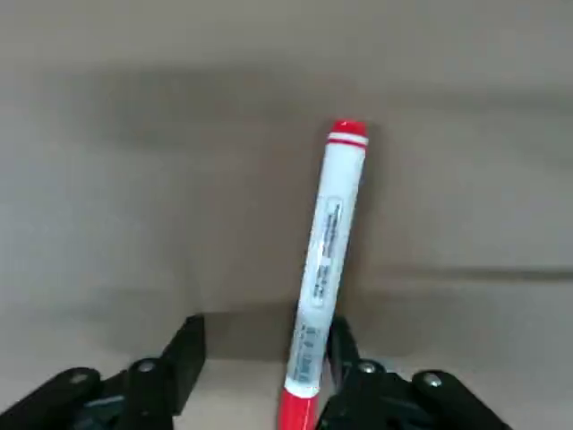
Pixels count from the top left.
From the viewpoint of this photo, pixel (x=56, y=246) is 15 cm away.
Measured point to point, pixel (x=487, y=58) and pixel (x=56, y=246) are 19 cm apart.
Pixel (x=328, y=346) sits 14 cm from the camera.
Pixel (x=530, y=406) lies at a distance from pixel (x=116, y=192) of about 20 cm.
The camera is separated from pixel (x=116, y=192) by 14 cm.
